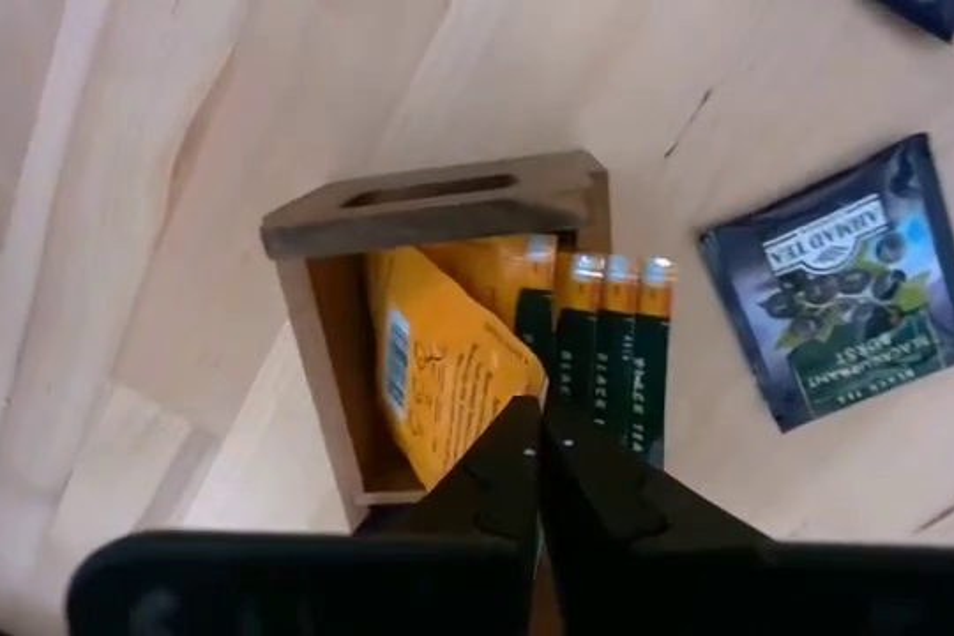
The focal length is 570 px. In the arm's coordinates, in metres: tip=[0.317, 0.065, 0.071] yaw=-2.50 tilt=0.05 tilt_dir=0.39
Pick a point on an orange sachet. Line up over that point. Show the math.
Orange sachet: pixel (451, 382)
Where the gripper would land: (515, 301)
Offset right in the picture: about -0.015 m
Offset up in the picture: about 0.003 m
Picture right, in the arm's axes = (cos(yaw), sin(yaw)) = (cos(-2.50), sin(-2.50)) = (-0.801, -0.598)
Picture up, in the arm's axes = (-sin(yaw), cos(yaw)) = (0.598, -0.801)
Move = offset right * picture right + offset up * picture up = -0.015 * (-0.801, -0.598) + 0.003 * (0.598, -0.801) = (0.014, 0.007) m
New position = tip + move = (0.317, 0.065) + (0.014, 0.007) = (0.331, 0.072) m
Distance to move = sqrt(0.014^2 + 0.007^2) = 0.016 m
Lined up before moving (within 0.02 m)? 0.016 < 0.02, so yes
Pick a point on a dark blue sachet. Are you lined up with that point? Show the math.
Dark blue sachet: pixel (843, 281)
Where the gripper would land: (515, 301)
Offset right in the picture: about 0.099 m
Offset up in the picture: about 0.009 m
Picture right, in the arm's axes = (cos(yaw), sin(yaw)) = (cos(-2.50), sin(-2.50)) = (-0.801, -0.598)
Picture up, in the arm's axes = (-sin(yaw), cos(yaw)) = (0.598, -0.801)
Move = offset right * picture right + offset up * picture up = 0.099 * (-0.801, -0.598) + 0.009 * (0.598, -0.801) = (-0.074, -0.066) m
New position = tip + move = (0.317, 0.065) + (-0.074, -0.066) = (0.243, -0.001) m
Distance to move = sqrt((-0.074)^2 + (-0.066)^2) = 0.099 m
Lined up (within 0.02 m)? 0.099 >= 0.02, so no
